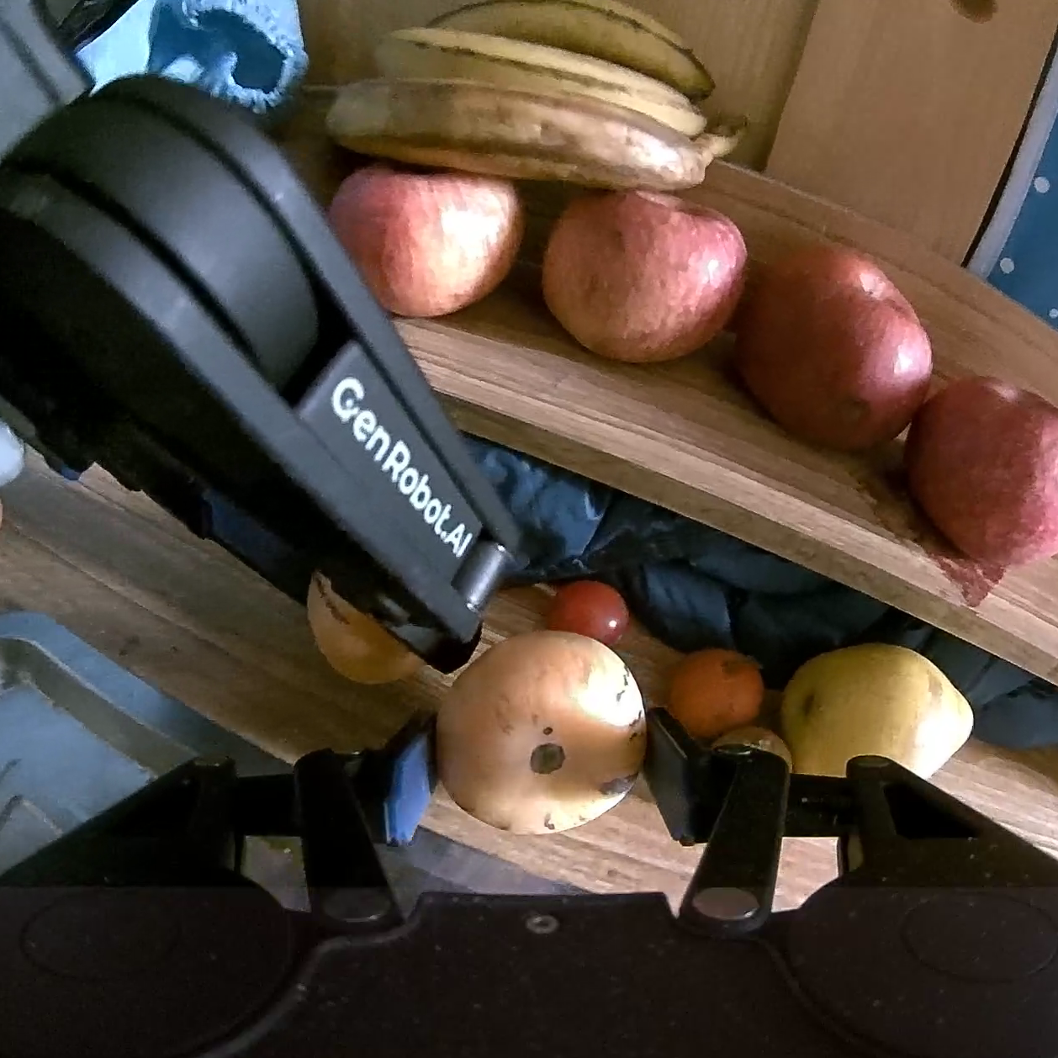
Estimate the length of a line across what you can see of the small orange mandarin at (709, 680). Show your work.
Real span ≈ 2.7 cm
Edge pixels: (698, 652), (730, 730)
Span in the image = √((730 − 698)² + (730 − 652)²) = 84 px
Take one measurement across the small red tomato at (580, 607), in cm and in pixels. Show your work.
Real span ≈ 2.7 cm
Edge pixels: (551, 599), (630, 621)
Span in the image = √((630 − 551)² + (621 − 599)²) = 82 px
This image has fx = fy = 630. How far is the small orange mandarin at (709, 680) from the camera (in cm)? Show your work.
Distance from the camera = focal length × real span / span in the image = 630 × 2.7 / 84 = 20.2 cm
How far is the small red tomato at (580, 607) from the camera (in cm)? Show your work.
Distance from the camera = focal length × real span / span in the image = 630 × 2.7 / 82 = 20.7 cm
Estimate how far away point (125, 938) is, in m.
0.042
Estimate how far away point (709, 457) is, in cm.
18.2
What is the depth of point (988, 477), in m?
0.150
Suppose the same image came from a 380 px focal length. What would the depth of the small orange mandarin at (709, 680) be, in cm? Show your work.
Distance from the camera = focal length × real span / span in the image = 380 × 2.7 / 84 = 12.2 cm
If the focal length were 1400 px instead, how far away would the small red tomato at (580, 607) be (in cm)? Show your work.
Distance from the camera = focal length × real span / span in the image = 1400 × 2.7 / 82 = 46.1 cm
